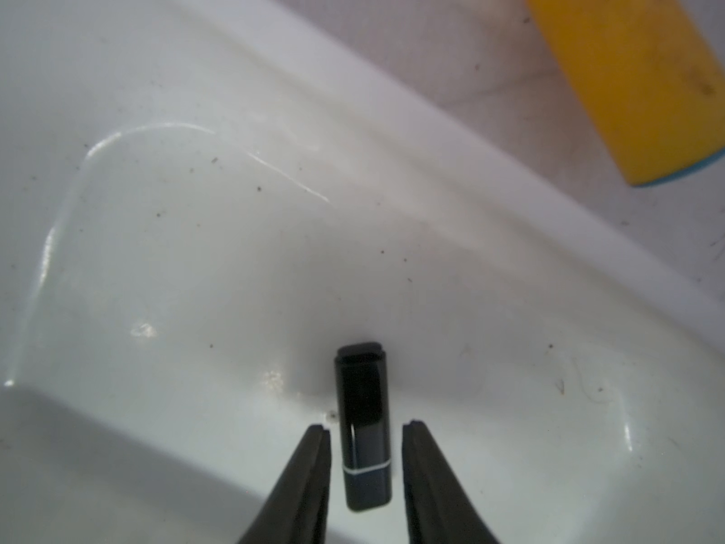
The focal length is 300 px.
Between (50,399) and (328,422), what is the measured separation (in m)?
0.098

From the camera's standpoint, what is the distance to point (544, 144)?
0.098 m

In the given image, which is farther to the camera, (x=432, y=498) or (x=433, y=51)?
(x=433, y=51)

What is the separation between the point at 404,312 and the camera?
107 mm

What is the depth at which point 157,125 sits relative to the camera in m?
0.090

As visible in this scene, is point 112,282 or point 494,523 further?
point 494,523

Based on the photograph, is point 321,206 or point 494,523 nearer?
point 321,206

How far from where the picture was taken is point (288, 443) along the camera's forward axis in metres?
0.117

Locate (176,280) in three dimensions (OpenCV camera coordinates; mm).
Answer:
(-61, 3, 101)

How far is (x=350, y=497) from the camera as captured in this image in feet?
0.359

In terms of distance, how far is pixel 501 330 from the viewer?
110 millimetres

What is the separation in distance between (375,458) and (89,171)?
0.125 meters

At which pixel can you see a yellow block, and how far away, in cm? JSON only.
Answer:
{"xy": [635, 85], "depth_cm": 7.2}

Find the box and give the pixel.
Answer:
(522, 208)

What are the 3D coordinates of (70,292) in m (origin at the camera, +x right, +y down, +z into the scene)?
(-0.095, 0.006, 0.100)

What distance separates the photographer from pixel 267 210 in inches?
3.84

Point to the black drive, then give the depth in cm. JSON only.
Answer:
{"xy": [360, 391], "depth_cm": 10.2}

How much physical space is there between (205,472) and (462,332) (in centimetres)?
10.9

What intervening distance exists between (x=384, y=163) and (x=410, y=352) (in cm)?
6.1

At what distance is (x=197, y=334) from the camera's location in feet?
0.347
